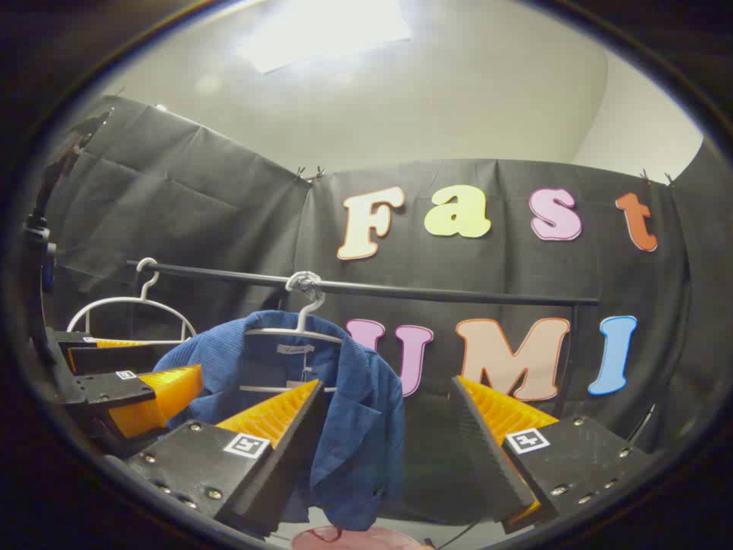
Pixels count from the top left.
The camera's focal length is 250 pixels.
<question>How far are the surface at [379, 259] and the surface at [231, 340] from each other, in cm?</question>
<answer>Straight line: 68.9 cm.</answer>
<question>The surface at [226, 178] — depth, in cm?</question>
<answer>About 78.0 cm.</answer>
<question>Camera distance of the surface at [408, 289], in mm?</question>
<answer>About 336 mm.</answer>
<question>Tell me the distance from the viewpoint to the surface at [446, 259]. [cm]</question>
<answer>77.0 cm from the camera.</answer>
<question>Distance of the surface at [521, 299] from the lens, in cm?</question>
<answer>The camera is 32.5 cm from the surface at [521, 299].</answer>
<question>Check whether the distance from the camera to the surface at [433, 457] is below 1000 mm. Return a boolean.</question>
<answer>True</answer>
